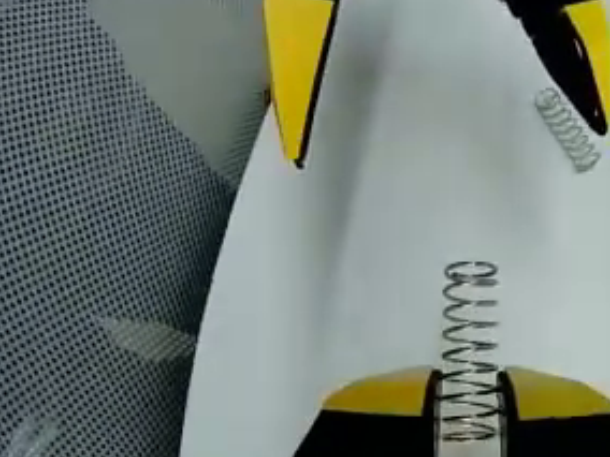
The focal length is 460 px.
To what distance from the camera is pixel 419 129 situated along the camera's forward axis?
24.2cm

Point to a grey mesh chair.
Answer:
(24,189)

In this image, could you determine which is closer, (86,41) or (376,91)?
(86,41)

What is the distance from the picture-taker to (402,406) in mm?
94

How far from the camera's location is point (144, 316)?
0.22 meters

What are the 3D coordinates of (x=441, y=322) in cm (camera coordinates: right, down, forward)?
(5.7, 4.1, 18.7)

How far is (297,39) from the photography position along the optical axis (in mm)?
124

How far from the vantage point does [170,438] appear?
21.6 cm

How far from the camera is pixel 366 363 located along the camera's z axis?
18.7 centimetres

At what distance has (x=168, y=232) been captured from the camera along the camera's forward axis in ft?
0.79

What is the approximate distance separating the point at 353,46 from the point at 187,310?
19.7 centimetres

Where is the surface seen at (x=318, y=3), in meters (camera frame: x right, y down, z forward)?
(0.001, -0.064, 0.121)

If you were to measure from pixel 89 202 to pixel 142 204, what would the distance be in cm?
3.2

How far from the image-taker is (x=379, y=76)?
269 millimetres

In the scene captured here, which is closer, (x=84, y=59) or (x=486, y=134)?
(x=84, y=59)

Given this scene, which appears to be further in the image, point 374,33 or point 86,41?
point 374,33

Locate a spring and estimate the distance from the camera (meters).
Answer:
(471, 342), 0.180 meters

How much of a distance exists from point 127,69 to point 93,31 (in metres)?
0.03

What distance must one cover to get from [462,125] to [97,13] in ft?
0.69
